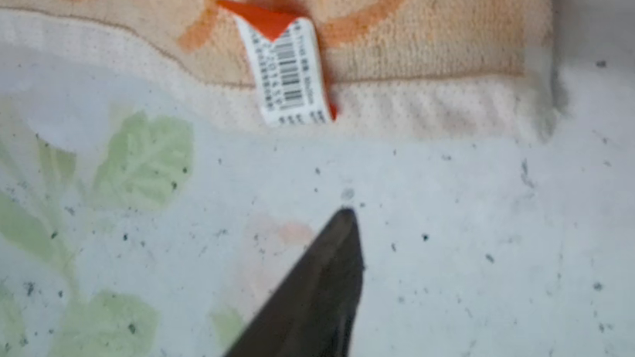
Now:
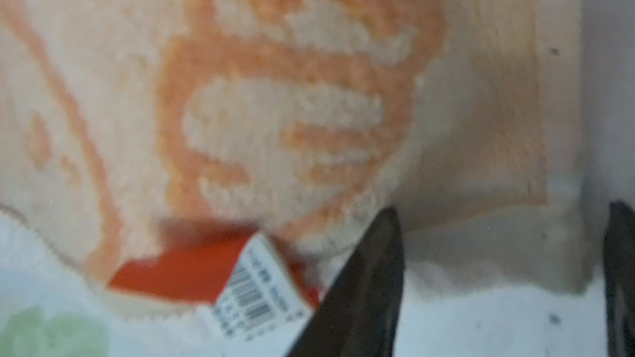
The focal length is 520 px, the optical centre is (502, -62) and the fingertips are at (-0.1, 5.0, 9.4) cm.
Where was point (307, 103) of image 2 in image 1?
out of view
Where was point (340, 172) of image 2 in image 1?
out of view
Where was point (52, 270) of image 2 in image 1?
[154, 67]
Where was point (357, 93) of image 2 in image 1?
out of view
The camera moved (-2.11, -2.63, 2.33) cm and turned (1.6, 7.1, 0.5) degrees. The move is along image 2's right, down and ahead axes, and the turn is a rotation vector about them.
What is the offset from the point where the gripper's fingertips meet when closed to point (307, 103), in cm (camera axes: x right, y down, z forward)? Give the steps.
Same point in image 1: out of view, so can't triangulate
Depth ≈ 8.0 cm
Right of the camera = (x - centre x) · depth / focal length = (307 - 502) · 8.0 / 520 = -3.0 cm
Down from the camera = (y - centre y) · depth / focal length = (103 - (-62)) · 8.0 / 520 = 2.5 cm
Offset = (right, down, depth) - fingertips = (-3.0, 2.5, 8.0) - (-0.1, 5.0, 9.4) = (-2.9, -2.5, -1.4) cm
Between the fingers? no
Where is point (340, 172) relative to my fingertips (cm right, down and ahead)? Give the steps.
Same point in image 1: out of view, so can't triangulate
Depth ≈ 8.6 cm
Right of the camera ≈ -2.7 cm
Down from the camera ≈ 3.6 cm
Offset = (right, down, depth) - fingertips = (-2.7, 3.6, 8.6) - (-0.1, 5.0, 9.4) = (-2.6, -1.4, -0.8) cm
Between the fingers? maybe
